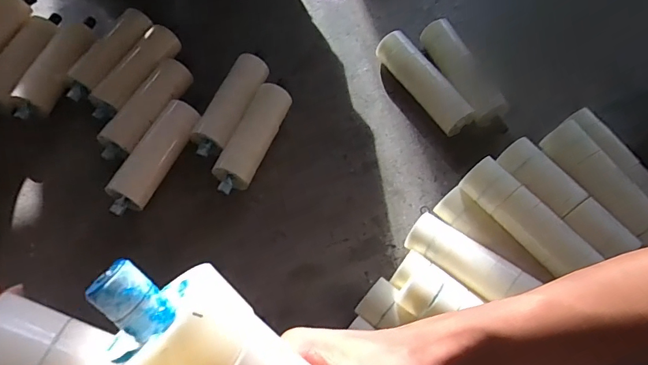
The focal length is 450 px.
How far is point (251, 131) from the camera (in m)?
0.701
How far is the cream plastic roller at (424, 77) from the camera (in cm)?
78.0
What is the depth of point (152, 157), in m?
0.664
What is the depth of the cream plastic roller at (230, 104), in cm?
73.9
